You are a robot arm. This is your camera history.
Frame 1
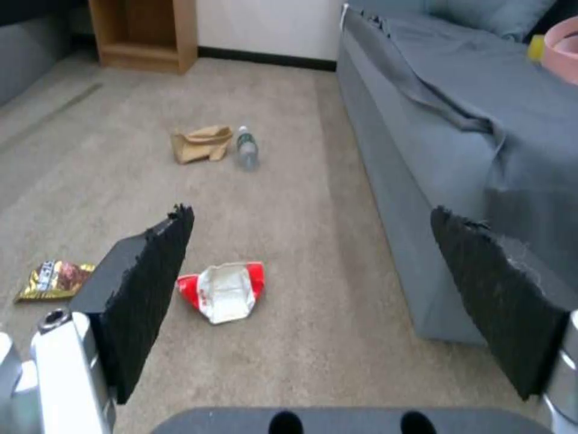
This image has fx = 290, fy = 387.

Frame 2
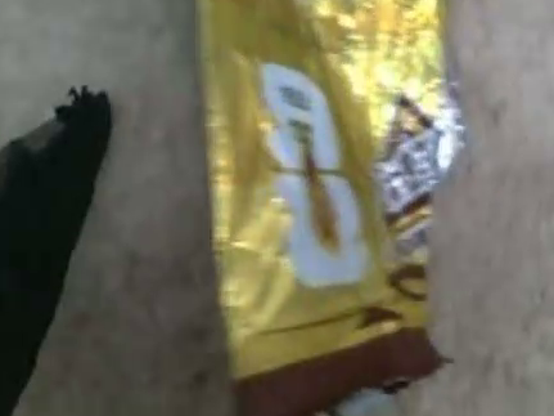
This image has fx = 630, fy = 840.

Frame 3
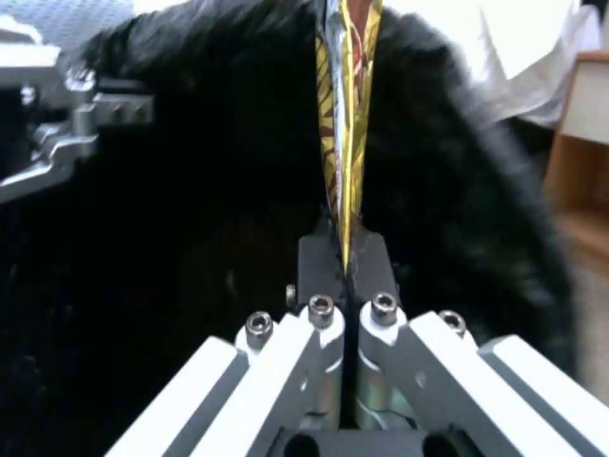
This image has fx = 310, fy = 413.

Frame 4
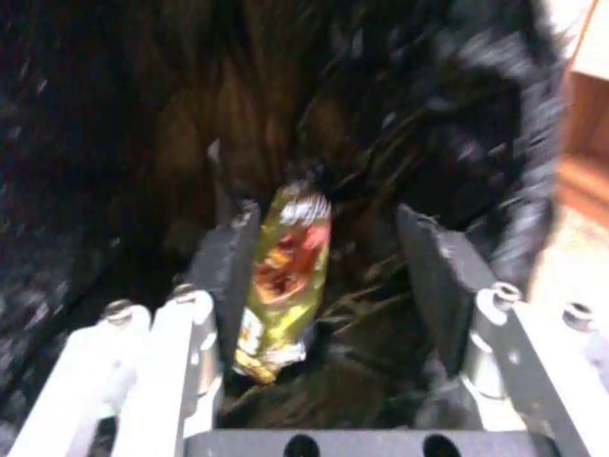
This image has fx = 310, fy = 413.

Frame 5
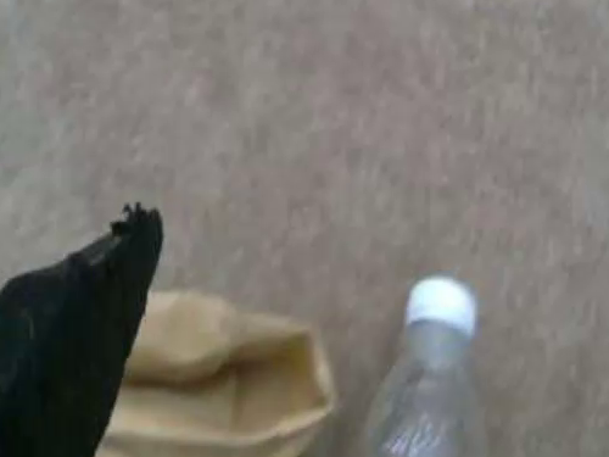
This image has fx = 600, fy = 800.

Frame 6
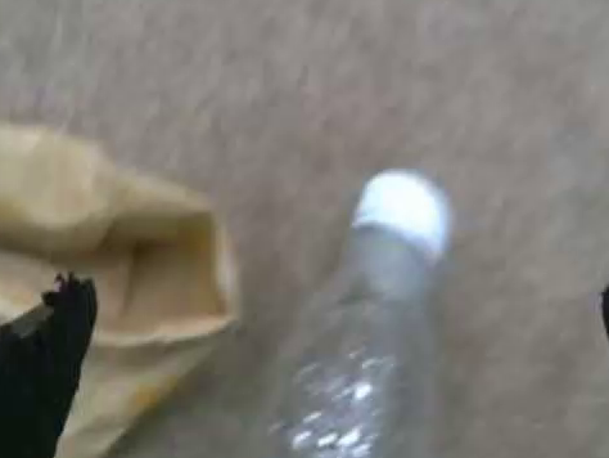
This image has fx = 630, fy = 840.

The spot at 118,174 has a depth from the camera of 185 mm.
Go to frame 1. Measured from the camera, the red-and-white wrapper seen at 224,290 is 526 mm away.
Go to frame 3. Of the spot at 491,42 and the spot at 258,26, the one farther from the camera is the spot at 491,42.
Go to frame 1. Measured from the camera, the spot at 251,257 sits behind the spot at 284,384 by 185 mm.
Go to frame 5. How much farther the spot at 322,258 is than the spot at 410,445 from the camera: 99 mm.
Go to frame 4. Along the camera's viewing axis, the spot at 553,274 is 695 mm out.
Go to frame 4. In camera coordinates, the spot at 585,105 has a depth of 944 mm.
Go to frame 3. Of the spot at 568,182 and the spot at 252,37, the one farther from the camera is the spot at 568,182.
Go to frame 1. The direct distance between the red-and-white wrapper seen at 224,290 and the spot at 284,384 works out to 160 mm.
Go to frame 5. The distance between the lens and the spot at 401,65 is 382 mm.
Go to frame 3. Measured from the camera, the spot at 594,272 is 882 mm away.
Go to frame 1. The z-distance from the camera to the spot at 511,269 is 84 mm.
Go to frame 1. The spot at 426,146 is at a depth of 468 mm.
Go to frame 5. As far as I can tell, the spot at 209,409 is 249 mm from the camera.
